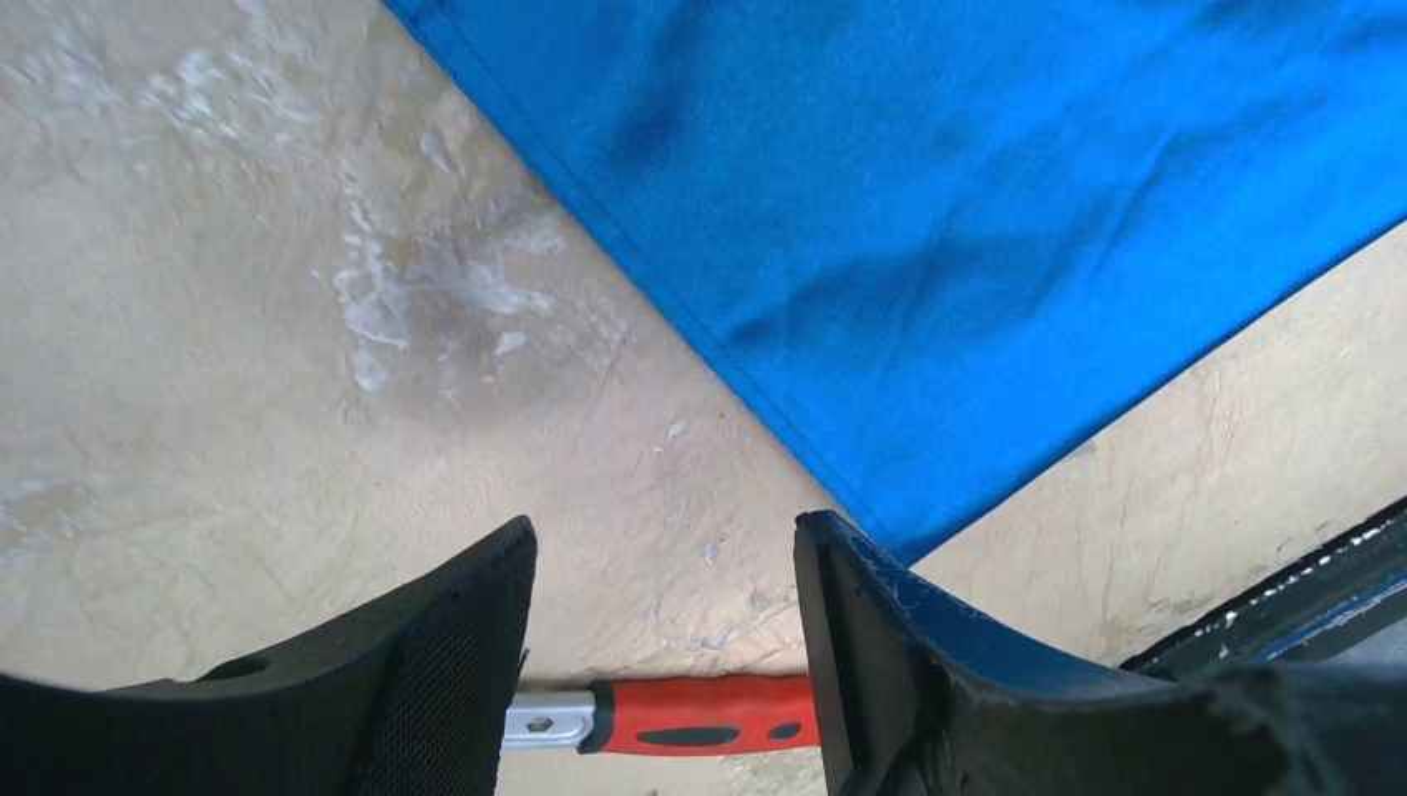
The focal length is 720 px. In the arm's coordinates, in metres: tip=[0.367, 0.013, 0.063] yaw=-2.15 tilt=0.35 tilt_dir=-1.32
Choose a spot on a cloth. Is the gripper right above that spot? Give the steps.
Cloth: at (949, 206)
Going straight down, the gripper lands at: (638, 396)
Error right in the picture ≈ 0.081 m
Error up in the picture ≈ 0.047 m
Picture right, in the arm's axes = (cos(yaw), sin(yaw)) = (cos(-2.15), sin(-2.15)) = (-0.547, -0.837)
Picture up, in the arm's axes = (-sin(yaw), cos(yaw)) = (0.837, -0.547)
Move = error right · picture right + error up · picture up = 0.081 · (-0.547, -0.837) + 0.047 · (0.837, -0.547) = (-0.005, -0.094) m
Goal = tip + move = (0.367, 0.013) + (-0.005, -0.094) = (0.362, -0.081) m
Length of the move = √((-0.005)² + (-0.094)²) = 0.094 m
Lined up (within 0.02 m)? 0.094 ≥ 0.02, so no
